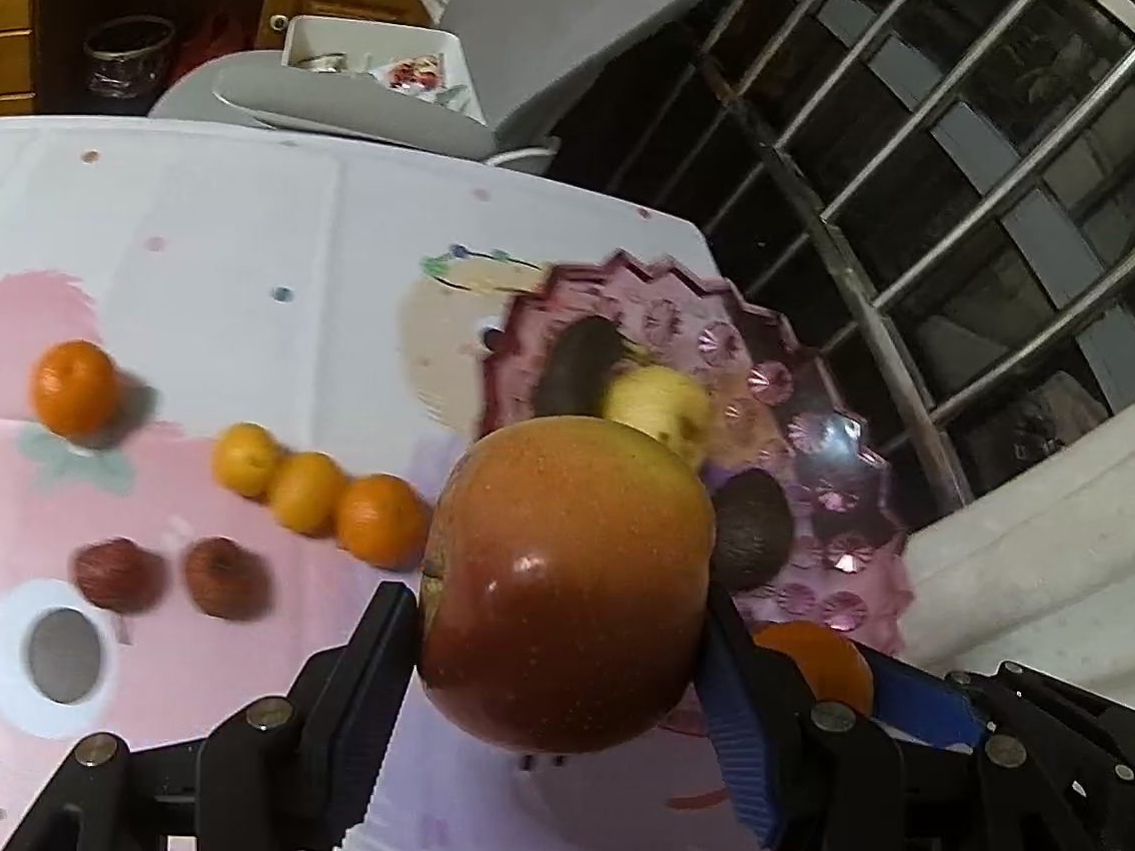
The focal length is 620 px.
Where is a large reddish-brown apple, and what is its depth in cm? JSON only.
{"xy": [570, 532], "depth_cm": 9.2}
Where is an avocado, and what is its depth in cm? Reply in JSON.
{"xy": [753, 541], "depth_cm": 30.1}
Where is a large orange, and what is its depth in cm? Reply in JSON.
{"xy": [76, 380], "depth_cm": 21.2}
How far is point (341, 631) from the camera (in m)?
0.248
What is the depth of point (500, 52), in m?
0.608
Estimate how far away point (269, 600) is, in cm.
24.1
